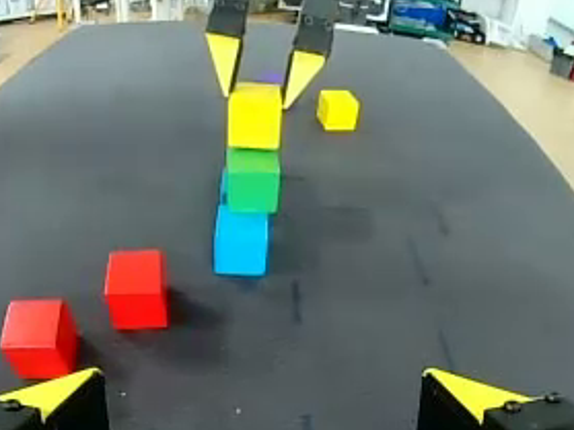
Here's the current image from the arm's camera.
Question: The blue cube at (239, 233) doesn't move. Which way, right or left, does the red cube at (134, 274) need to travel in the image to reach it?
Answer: right

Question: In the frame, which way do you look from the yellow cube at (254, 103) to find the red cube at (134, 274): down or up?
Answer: down

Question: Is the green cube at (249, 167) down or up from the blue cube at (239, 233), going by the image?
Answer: up

